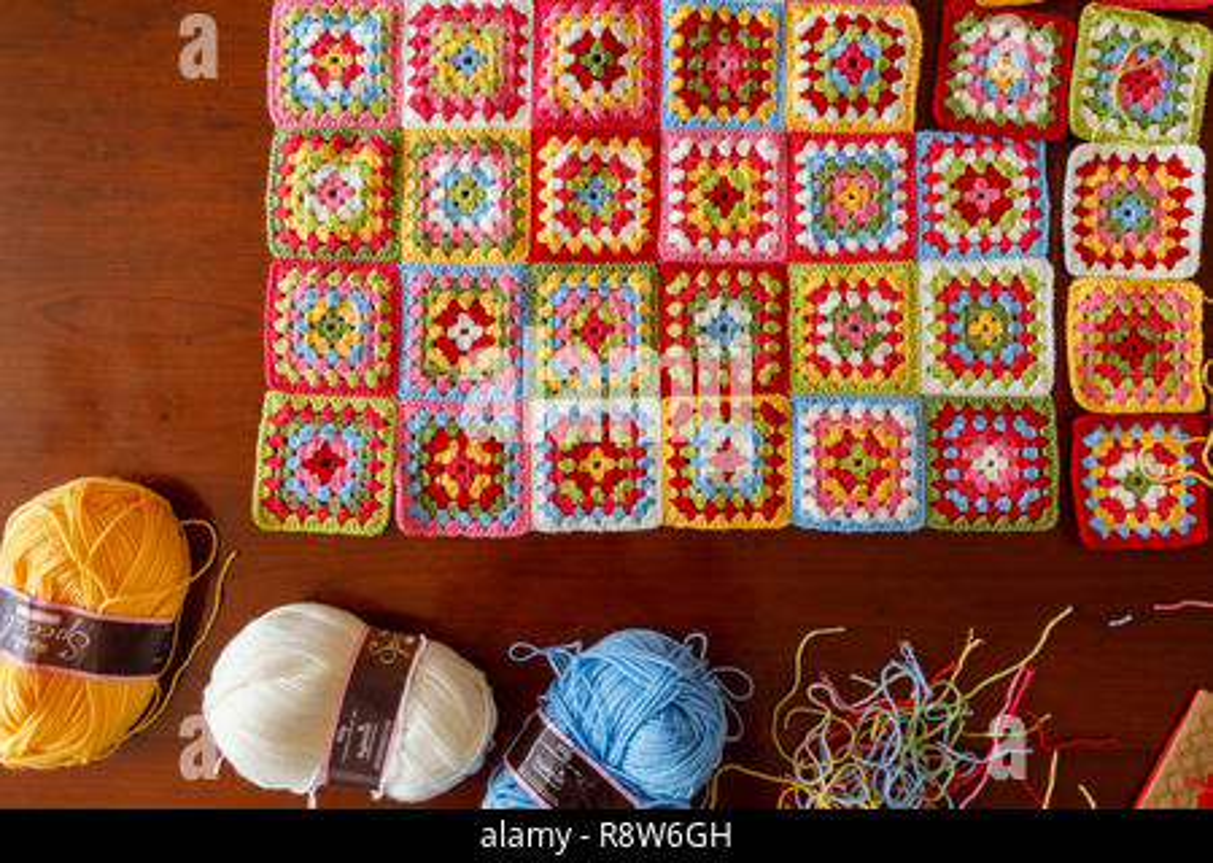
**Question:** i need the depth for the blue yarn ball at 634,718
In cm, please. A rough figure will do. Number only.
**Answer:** 52

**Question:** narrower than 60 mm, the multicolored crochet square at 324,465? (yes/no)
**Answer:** No.

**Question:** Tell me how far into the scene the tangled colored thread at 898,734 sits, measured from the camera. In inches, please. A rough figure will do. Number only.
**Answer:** 22

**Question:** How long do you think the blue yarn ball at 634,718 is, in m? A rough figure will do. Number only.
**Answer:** 0.13

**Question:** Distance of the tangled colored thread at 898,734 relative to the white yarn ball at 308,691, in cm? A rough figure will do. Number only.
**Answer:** 31

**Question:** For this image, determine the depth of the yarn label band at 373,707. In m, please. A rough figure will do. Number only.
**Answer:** 0.53

